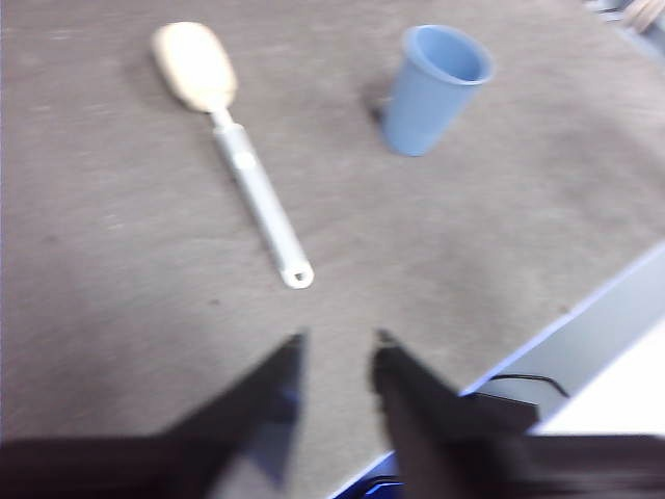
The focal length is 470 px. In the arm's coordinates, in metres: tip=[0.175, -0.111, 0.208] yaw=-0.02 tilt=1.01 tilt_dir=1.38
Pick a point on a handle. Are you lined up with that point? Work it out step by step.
Handle: pixel (232, 137)
Going straight down, the gripper lands at: (251, 483)
Offset right in the image ~ -0.050 m
Offset up in the image ~ 0.269 m
Image right, in the arm's axes = (cos(yaw), sin(yaw)) = (cos(-0.02), sin(-0.02)) = (1.000, -0.020)
Image up, in the arm's axes = (-sin(yaw), cos(yaw)) = (0.020, 1.000)
Move = offset right * image right + offset up * image up = -0.050 * (1.000, -0.020) + 0.269 * (0.020, 1.000) = (-0.045, 0.270) m
New position = tip + move = (0.175, -0.111) + (-0.045, 0.270) = (0.130, 0.159) m
Distance to move = sqrt((-0.045)**2 + 0.270**2) = 0.274 m
Lined up (within 0.02 m)? 0.274 >= 0.02, so no
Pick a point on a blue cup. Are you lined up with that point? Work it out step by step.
Blue cup: pixel (442, 78)
Going straight down, the gripper lands at: (251, 483)
Offset right in the image ~ 0.121 m
Offset up in the image ~ 0.315 m
Image right, in the arm's axes = (cos(yaw), sin(yaw)) = (cos(-0.02), sin(-0.02)) = (1.000, -0.020)
Image up, in the arm's axes = (-sin(yaw), cos(yaw)) = (0.020, 1.000)
Move = offset right * image right + offset up * image up = 0.121 * (1.000, -0.020) + 0.315 * (0.020, 1.000) = (0.127, 0.313) m
New position = tip + move = (0.175, -0.111) + (0.127, 0.313) = (0.302, 0.202) m
Distance to move = sqrt(0.127**2 + 0.313**2) = 0.338 m
Lined up (within 0.02 m)? 0.338 >= 0.02, so no
